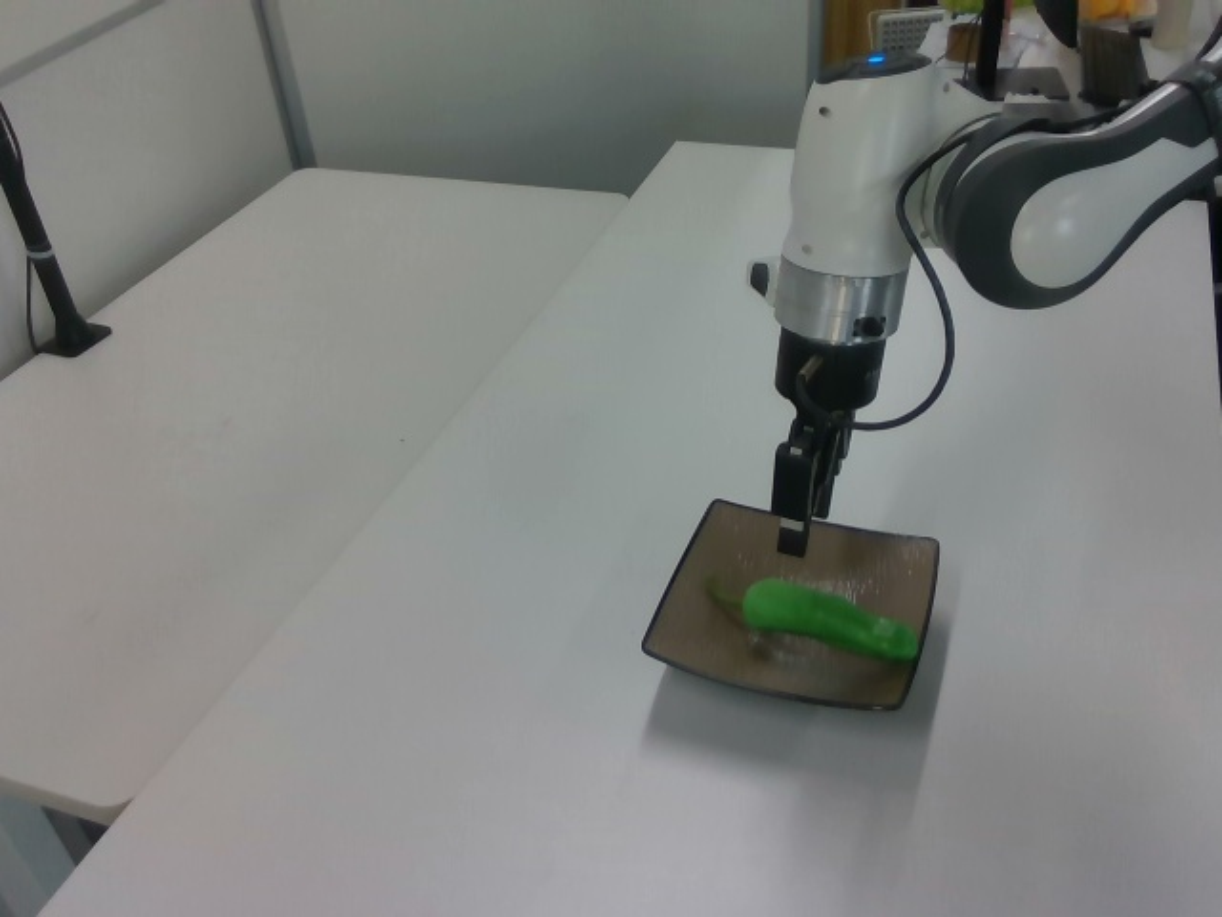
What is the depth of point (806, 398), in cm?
82.0
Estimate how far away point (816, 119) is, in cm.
74.0
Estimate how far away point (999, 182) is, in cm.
67.8
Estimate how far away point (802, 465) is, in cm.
80.7
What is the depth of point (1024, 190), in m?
0.669
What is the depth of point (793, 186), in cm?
77.4
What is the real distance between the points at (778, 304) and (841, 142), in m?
0.127
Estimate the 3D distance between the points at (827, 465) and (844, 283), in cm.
14.3
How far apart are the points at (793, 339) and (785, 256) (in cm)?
6.0
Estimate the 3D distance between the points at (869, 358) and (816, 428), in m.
0.062
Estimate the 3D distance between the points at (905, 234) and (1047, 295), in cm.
11.3
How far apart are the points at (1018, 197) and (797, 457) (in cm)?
22.9
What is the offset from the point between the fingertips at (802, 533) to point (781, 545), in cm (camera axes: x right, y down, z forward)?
-2.2, 0.6, -3.8
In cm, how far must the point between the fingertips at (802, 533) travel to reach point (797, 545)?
4.6
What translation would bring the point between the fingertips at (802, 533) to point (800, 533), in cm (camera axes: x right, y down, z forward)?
-0.9, -0.3, -4.5
